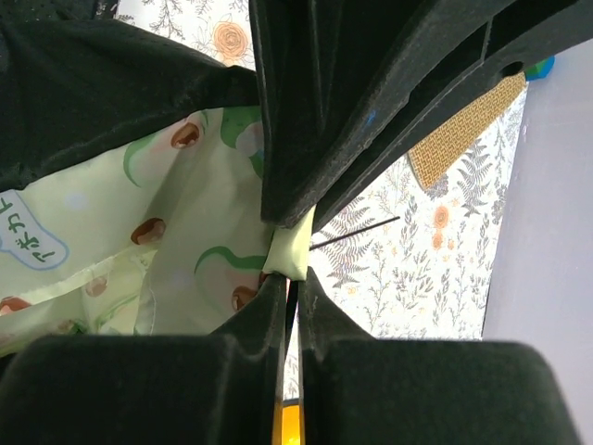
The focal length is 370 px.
Input: So how far is the spot at [234, 333] from the spot at [345, 253]?
A: 0.79 m
B: 0.44 m
Output: B
Input: closest to cam between the spot at [312, 275] and the spot at [422, 177]?
A: the spot at [422, 177]
B: the spot at [312, 275]
Output: B
Input: Measure the spot at [312, 275] to the spot at [500, 259], straight line.
A: 0.70 m
B: 1.40 m
Output: A
Input: From where this photo was taken, how far away is the spot at [234, 333]?
A: 0.08 m
B: 0.05 m
Output: A
Input: At what distance from the camera does the spot at [201, 400] appear?
A: 0.02 m
B: 0.04 m
Output: B
Input: Give me the depth of the spot at [500, 259].
A: 1.27 m
B: 0.71 m
Output: B
